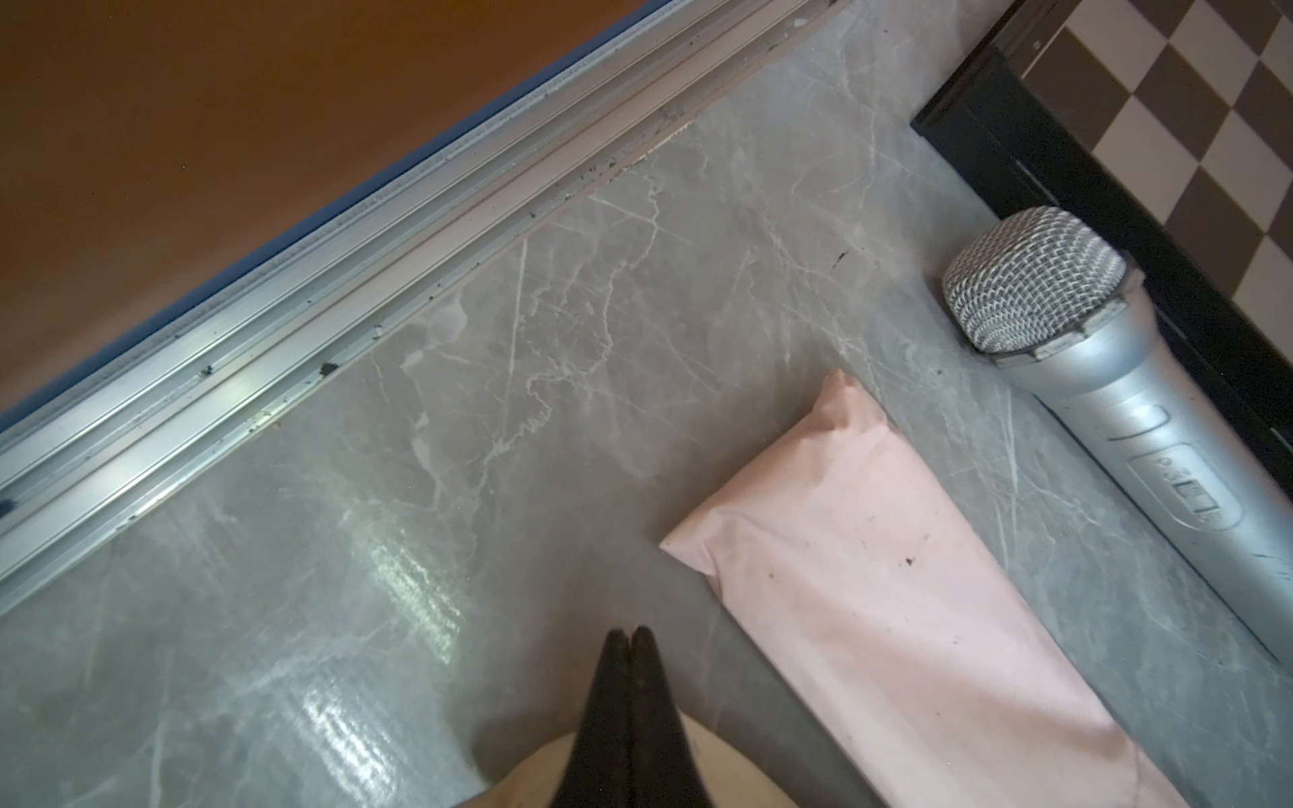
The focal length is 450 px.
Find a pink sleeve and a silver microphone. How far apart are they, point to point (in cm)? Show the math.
Pink sleeve: at (874, 582), depth: about 13.8 cm
Silver microphone: at (1091, 365), depth: about 14.8 cm
Difference in the image plane: about 9.9 cm
Depth difference = 14.8 - 13.8 = 1.0 cm
Distance = sqrt(difference in the image plane^2 + depth difference^2) = sqrt(9.9^2 + 1.0^2) = 10.0 cm
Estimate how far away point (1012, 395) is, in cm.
18.6
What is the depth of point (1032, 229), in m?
0.147
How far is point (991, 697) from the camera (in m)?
0.145
